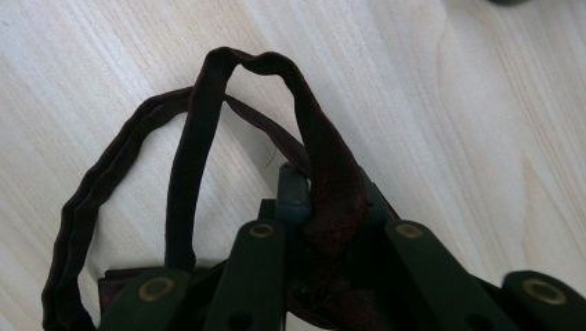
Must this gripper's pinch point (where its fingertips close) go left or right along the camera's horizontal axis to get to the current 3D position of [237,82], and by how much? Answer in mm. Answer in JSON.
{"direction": "left", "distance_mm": 30}

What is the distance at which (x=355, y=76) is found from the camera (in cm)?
11.8

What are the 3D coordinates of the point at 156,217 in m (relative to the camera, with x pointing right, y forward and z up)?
(-0.054, 0.120, -0.021)

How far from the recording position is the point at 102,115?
0.369 feet

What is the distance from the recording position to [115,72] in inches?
4.36

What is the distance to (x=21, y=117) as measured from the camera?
110 mm

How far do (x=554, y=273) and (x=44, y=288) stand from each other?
21.8 cm

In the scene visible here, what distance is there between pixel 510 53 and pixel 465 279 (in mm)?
110

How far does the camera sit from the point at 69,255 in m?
0.116

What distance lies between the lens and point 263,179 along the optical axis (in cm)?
12.1

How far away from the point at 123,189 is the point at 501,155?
15.6cm

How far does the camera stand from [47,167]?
0.113 metres

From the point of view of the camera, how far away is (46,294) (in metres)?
0.114

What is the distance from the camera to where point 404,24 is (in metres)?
0.116

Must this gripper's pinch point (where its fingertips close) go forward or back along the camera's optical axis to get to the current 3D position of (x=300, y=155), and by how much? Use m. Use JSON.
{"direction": "back", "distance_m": 0.020}

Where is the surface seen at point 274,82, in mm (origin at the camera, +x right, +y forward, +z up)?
(-7, 116, 32)

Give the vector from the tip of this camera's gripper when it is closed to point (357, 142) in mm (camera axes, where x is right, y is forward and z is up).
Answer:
(17, 9, 16)

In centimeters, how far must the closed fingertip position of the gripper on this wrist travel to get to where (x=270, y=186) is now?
2.0

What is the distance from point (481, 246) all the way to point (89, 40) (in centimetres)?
17.9

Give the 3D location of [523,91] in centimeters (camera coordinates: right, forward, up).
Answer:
(9.6, 12.4, 3.1)

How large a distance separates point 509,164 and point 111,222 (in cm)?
16.7

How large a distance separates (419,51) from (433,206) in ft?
0.210
